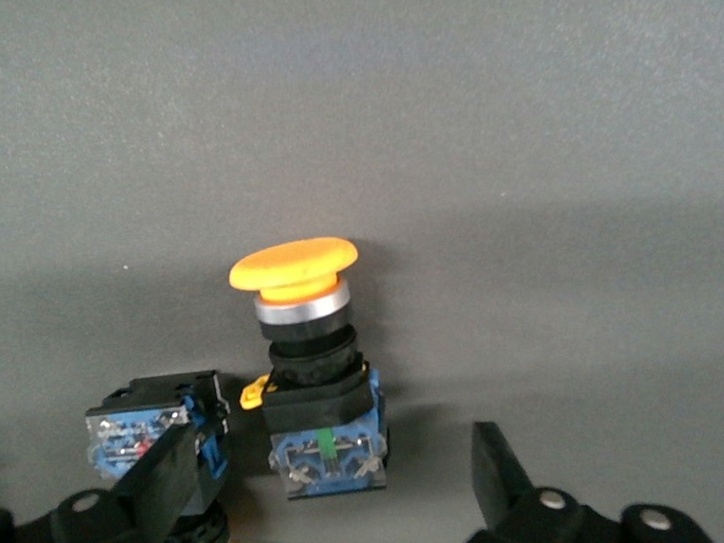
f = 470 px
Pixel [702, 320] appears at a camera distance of 15.9cm.
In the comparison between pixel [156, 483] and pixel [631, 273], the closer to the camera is pixel [156, 483].
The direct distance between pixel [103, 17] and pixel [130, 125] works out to 3.3cm.
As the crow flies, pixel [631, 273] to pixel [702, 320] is 3.0cm.
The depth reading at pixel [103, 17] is 14.6cm.
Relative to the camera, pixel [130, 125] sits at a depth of 15.2cm.
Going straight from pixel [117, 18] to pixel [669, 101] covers 17.3cm.
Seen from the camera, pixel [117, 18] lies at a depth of 14.6cm.
